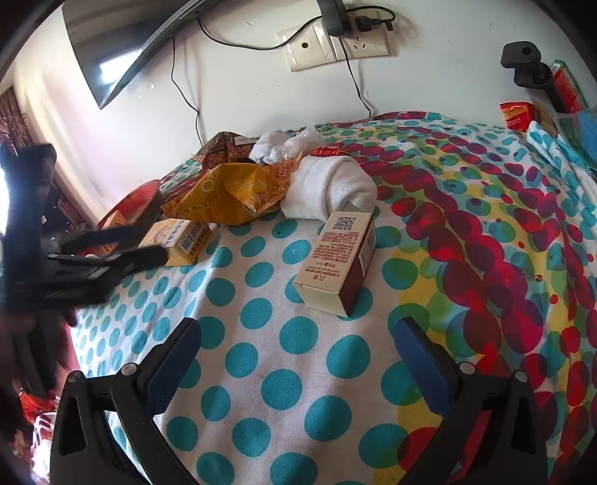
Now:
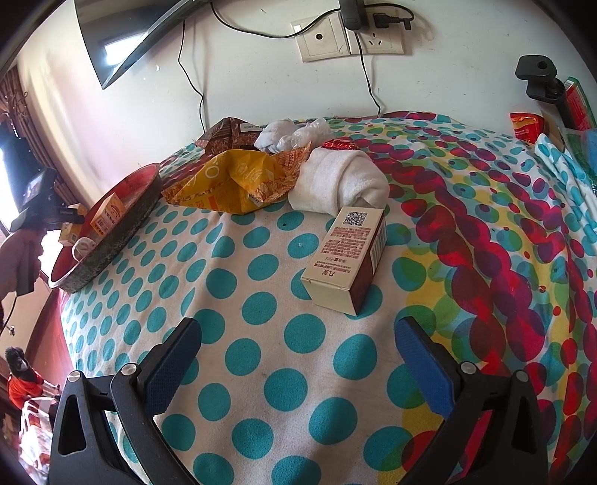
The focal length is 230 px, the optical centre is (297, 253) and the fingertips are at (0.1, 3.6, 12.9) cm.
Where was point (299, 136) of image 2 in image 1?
[289, 145]
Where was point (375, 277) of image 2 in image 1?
[365, 279]
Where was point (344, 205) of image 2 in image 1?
[333, 210]
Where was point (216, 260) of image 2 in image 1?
[215, 270]
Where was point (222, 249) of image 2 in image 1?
[220, 260]
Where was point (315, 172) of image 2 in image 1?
[304, 180]
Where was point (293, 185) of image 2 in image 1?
[285, 194]
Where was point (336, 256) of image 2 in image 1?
[326, 260]
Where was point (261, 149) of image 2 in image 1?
[255, 161]
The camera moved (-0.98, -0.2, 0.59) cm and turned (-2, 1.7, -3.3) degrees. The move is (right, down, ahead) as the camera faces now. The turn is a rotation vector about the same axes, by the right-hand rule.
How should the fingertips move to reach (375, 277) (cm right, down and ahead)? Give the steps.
In image 1: (365, 279)
Lens distortion: small
Corrected for the turn = (365, 279) rotated by (2, -1.7, 3.3) degrees = (356, 274)
Disparity in x = 356 - 375 = -19 px
Pixels from centre = 356 - 297 = 59 px
Depth = (focal length * move right - pixels from centre * move ahead) / disparity = (230 * (-0.98) - 59 * 0.59) / (-19) = (-225.4 - 34.81) / (-19) = -260.21 / (-19) = 13.7 cm
Right of the camera: about 4.8 cm
Down from the camera: about 1.5 cm
From the fingertips = (right, down, depth) - fingertips = (4.8, 1.5, 13.7) - (0.1, 3.6, 12.9) = (4.7, -2.1, 0.8) cm
Would closing now pinch that exact spot? no
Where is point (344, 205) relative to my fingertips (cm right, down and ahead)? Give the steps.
In image 1: (333, 210)
Lens distortion: too large to triangulate
Depth by eye: about 15.9 cm
Right of the camera = (x - centre x) * depth / focal length = (344 - 297) * 15.9 / 230 = 3.2 cm
Down from the camera = (y - centre y) * depth / focal length = (205 - 253) * 15.9 / 230 = -3.3 cm
From the fingertips = (right, down, depth) - fingertips = (3.2, -3.3, 15.9) - (0.1, 3.6, 12.9) = (3.1, -6.9, 3.0) cm
Would closing now pinch that exact spot? no
